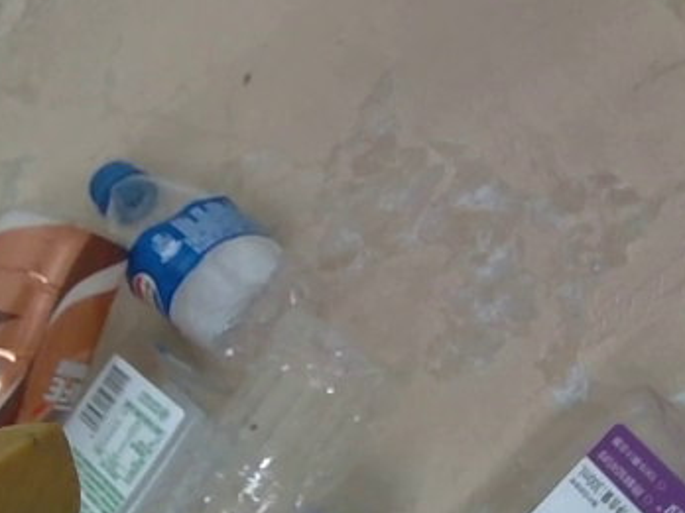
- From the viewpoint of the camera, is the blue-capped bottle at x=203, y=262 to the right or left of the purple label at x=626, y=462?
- Left.
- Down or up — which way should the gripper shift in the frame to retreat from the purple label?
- Up.
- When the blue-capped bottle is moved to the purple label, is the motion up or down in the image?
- Down.
